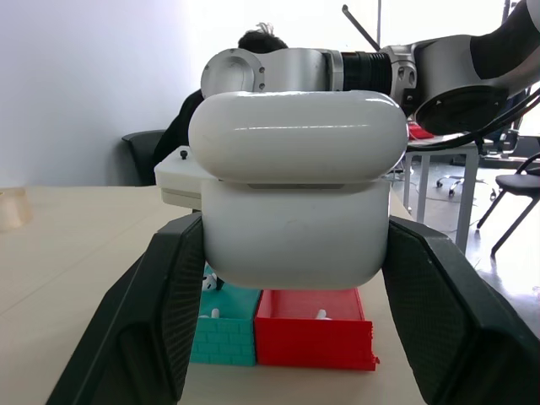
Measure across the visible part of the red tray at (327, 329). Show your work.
Real size ≈ 7.4 cm
Opposite edges: (255, 331), (372, 329)
Size in pixels = sqrt((372 - 255)^2 + (331 - 329)^2) = 117 px
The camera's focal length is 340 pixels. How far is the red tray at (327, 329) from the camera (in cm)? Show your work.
Distance from the camera = focal length * real size / size in pixels = 340 * 7.4 / 117 = 21.5 cm
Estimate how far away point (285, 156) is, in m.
0.078
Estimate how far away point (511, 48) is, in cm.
24.4
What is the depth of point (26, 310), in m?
0.307
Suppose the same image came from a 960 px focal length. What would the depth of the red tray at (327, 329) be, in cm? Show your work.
Distance from the camera = focal length * real size / size in pixels = 960 * 7.4 / 117 = 60.7 cm
